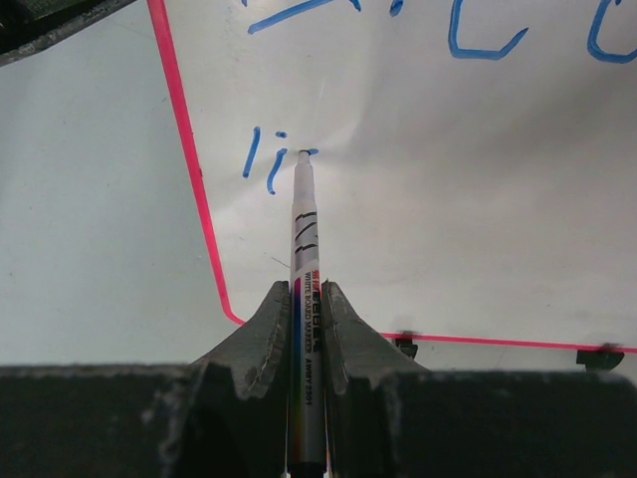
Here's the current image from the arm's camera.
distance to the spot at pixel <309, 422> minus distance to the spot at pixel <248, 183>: -10.3 cm
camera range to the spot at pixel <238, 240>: 23.7 cm
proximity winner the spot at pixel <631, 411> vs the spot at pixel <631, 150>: The spot at pixel <631, 411>
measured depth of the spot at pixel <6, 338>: 33.6 cm
